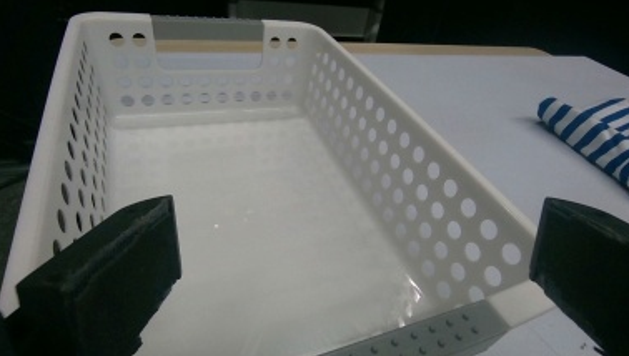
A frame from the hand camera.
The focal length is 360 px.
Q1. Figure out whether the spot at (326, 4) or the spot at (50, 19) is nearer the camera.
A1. The spot at (50, 19)

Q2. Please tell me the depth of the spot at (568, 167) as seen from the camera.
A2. 0.342 metres

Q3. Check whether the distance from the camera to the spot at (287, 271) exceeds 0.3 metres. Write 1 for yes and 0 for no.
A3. 0

